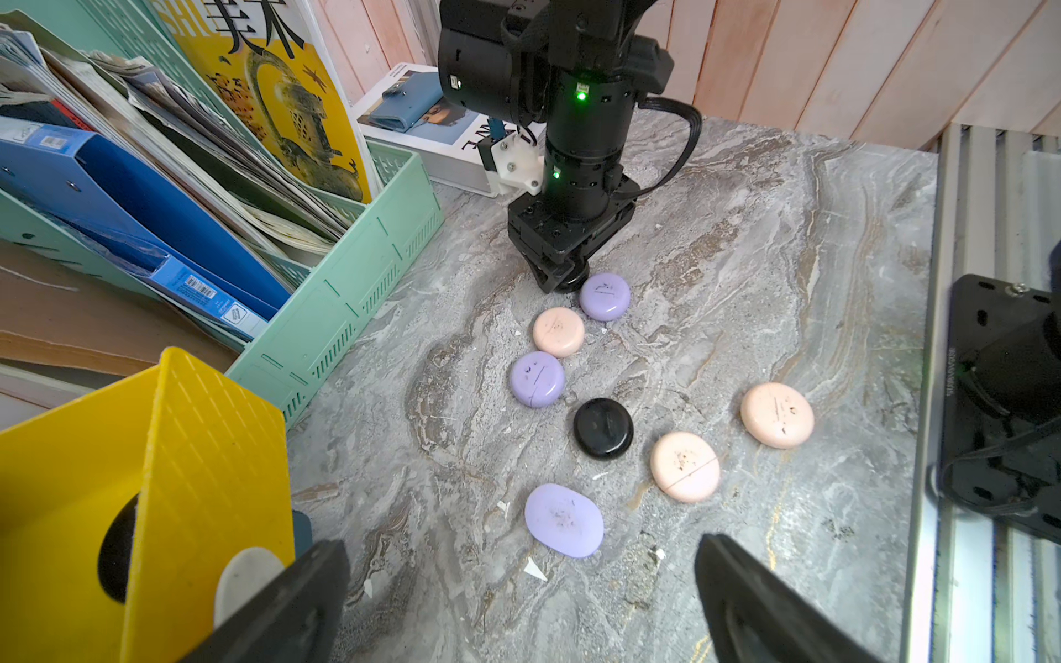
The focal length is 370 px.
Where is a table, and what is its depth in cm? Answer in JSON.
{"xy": [746, 230], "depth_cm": 39.9}
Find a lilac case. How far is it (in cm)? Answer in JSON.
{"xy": [604, 296], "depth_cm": 36.0}
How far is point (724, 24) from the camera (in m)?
0.455
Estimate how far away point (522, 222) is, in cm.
30.7
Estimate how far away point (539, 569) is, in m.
0.281
